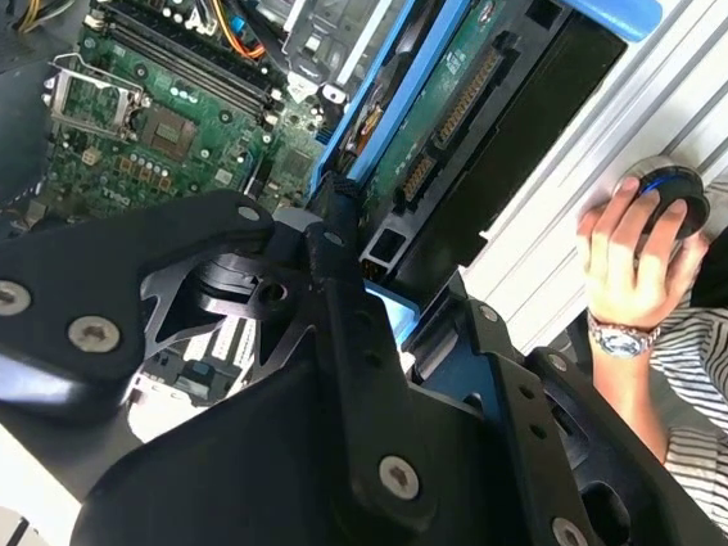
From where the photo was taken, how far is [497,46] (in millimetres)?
106

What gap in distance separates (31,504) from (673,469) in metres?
0.755

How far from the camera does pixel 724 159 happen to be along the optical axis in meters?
0.458

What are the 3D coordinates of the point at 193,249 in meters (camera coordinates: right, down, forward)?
(-0.031, -0.004, 0.090)

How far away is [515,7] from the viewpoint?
0.102 meters

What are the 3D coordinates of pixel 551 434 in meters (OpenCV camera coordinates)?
(0.032, 0.027, 0.087)

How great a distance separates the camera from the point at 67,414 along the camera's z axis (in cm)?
6.2

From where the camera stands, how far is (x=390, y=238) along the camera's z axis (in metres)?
0.129

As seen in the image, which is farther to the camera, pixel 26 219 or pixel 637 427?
pixel 637 427

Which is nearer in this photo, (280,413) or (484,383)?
(280,413)

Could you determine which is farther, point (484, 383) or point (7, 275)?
point (484, 383)

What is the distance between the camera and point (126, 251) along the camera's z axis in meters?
0.081

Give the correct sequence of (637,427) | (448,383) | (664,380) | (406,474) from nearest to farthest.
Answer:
(406,474) < (448,383) < (637,427) < (664,380)

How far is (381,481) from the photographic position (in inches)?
2.48

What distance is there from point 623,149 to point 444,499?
0.466 metres

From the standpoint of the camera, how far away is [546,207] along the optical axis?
0.489 m

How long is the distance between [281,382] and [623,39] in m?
0.093

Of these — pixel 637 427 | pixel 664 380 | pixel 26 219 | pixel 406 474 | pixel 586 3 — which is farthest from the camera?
pixel 664 380

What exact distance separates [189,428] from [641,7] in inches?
4.20

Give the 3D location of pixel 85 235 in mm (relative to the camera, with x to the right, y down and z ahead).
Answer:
(-44, -6, 79)

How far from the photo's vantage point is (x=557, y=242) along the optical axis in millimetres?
510

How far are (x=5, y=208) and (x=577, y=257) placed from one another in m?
0.532
